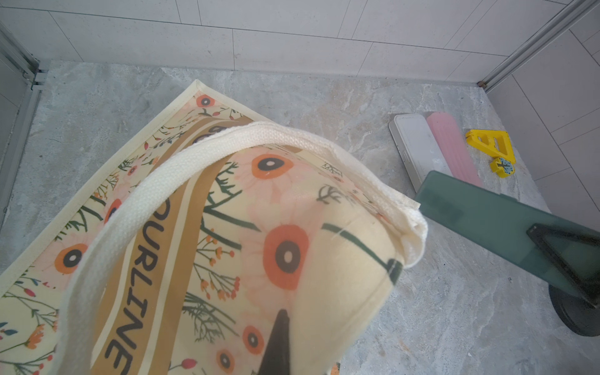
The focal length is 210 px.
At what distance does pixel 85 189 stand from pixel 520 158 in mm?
981

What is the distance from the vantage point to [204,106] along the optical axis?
1.357 ft

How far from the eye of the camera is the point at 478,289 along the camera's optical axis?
0.410m

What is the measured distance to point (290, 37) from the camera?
17.68 inches

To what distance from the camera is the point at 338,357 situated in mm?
73

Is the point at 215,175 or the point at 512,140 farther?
the point at 512,140

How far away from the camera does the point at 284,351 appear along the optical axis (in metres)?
0.068

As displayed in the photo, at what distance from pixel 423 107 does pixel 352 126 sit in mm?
238

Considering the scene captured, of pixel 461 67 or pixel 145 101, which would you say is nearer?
pixel 145 101

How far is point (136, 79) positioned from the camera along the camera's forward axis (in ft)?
1.382

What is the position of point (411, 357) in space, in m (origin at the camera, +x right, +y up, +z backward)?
(0.197, -0.252, -0.344)

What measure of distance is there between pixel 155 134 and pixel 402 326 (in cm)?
53.4

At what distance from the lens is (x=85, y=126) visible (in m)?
0.368

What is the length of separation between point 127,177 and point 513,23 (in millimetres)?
892

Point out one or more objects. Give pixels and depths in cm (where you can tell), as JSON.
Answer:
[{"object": "white handle", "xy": [130, 211]}, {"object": "dark green pencil case", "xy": [481, 211], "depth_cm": 31.0}]

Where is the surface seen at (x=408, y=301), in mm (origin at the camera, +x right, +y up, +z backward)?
(209, -179, -375)

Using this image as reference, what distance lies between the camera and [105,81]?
0.407m

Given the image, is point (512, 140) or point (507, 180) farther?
point (512, 140)
